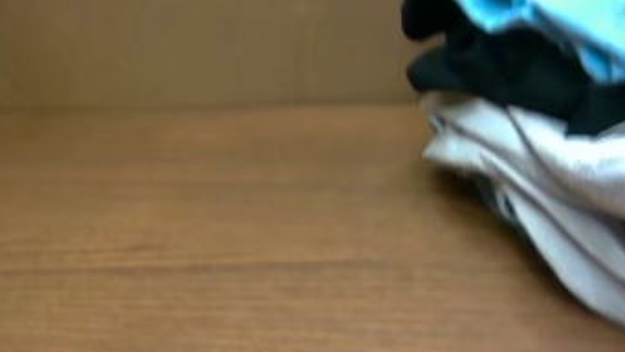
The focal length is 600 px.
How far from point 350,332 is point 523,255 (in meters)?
0.129

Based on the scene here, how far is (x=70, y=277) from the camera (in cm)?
40.2

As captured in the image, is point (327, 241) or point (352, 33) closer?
point (327, 241)

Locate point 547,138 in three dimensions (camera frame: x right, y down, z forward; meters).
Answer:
(0.122, -0.020, 0.341)

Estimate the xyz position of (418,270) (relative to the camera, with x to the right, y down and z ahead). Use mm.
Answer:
(66, 61, 395)

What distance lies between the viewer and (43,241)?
44.4 centimetres

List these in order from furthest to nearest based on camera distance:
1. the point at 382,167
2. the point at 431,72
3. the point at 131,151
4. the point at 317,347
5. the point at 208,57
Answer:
the point at 208,57 > the point at 131,151 > the point at 382,167 > the point at 431,72 > the point at 317,347

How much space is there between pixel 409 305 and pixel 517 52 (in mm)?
159

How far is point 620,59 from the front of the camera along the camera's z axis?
307 millimetres

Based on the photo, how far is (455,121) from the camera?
0.421 metres

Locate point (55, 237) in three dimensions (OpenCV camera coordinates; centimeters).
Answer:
(-20.4, 4.9, 44.8)

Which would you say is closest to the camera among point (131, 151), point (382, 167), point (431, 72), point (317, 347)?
point (317, 347)

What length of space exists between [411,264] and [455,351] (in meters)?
0.077

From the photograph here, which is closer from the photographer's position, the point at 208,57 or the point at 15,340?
the point at 15,340

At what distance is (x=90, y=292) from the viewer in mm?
387

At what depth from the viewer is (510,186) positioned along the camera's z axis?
1.228 ft

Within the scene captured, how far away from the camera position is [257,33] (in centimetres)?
59.5

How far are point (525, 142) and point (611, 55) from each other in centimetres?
6.3

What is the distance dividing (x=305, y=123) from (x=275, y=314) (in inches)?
10.73

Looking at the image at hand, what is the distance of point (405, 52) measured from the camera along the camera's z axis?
591 mm

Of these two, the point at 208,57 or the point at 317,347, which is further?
the point at 208,57

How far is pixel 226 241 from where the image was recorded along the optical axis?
17.02 inches

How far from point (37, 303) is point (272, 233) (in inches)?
6.82
